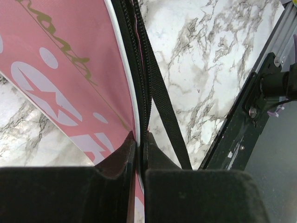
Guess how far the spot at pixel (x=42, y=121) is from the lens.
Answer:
About 25.7 cm
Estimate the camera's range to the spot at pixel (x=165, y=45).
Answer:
About 34.9 cm
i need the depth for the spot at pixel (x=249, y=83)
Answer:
About 47.5 cm
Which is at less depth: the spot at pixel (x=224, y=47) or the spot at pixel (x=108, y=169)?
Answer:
The spot at pixel (x=108, y=169)
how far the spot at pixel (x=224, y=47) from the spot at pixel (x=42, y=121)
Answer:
About 40.6 cm
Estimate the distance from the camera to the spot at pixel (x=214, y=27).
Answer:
About 40.8 cm
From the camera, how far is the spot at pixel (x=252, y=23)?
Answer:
About 47.2 cm
